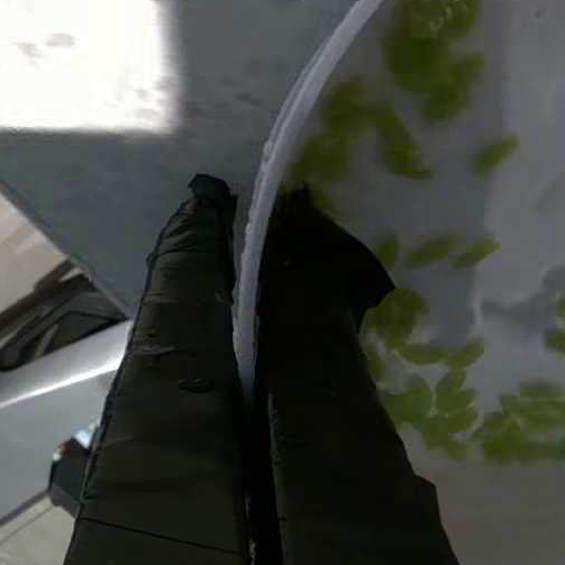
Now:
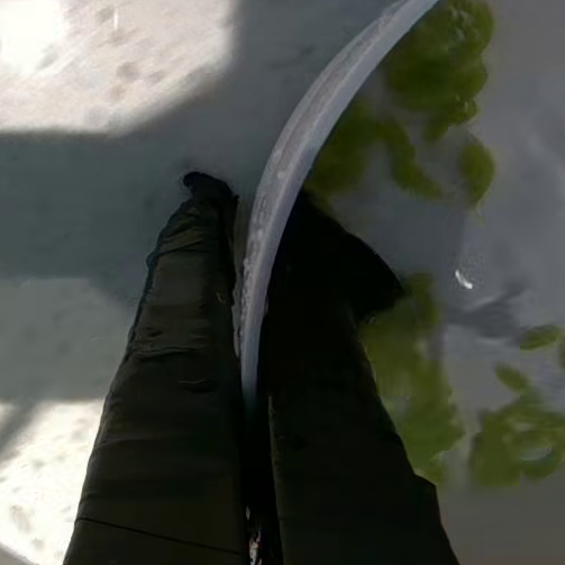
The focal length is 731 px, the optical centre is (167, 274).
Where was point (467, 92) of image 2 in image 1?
moved
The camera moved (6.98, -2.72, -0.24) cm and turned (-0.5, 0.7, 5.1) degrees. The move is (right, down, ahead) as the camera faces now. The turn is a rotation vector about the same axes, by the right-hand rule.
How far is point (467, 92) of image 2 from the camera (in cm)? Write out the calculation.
Match in image 1: it moved, so can't triangulate
Depth by eye ≈ 13.1 cm
